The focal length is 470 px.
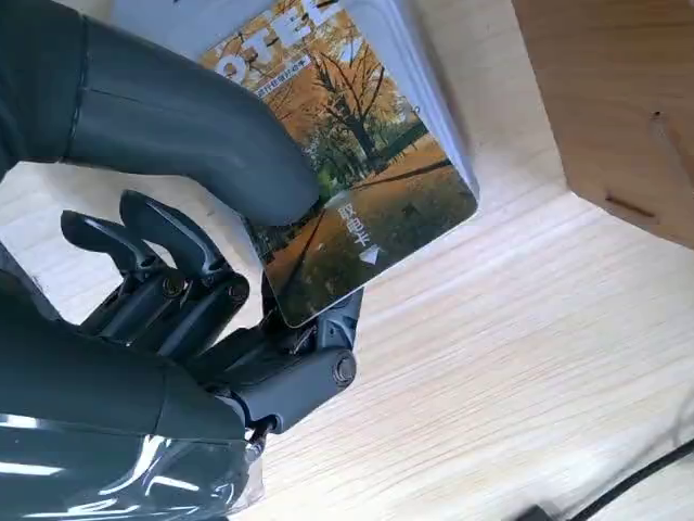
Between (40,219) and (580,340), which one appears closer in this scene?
(40,219)

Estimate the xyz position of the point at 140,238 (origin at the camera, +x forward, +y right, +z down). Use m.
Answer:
(0.147, -0.067, -0.007)

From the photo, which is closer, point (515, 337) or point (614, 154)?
point (614, 154)

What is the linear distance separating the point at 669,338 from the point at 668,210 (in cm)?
14.6

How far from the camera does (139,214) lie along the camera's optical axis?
0.461 ft

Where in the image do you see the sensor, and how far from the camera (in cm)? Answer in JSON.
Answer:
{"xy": [415, 55], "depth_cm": 17.4}

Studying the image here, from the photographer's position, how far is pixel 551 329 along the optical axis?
0.248m

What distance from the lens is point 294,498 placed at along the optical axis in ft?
0.864

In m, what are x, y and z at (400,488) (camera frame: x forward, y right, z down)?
(0.279, 0.031, 0.135)

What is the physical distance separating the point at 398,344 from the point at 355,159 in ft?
0.419

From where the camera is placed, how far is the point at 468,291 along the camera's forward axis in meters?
0.226

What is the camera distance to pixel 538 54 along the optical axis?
176 millimetres

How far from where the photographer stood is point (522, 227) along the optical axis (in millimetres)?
217

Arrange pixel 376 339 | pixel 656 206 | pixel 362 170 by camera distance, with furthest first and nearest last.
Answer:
pixel 376 339
pixel 656 206
pixel 362 170

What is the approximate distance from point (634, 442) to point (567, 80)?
0.247 metres

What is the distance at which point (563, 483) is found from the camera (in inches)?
12.23

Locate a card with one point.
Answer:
(352, 185)

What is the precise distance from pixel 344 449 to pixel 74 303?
0.512 feet

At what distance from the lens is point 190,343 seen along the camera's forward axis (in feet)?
0.452
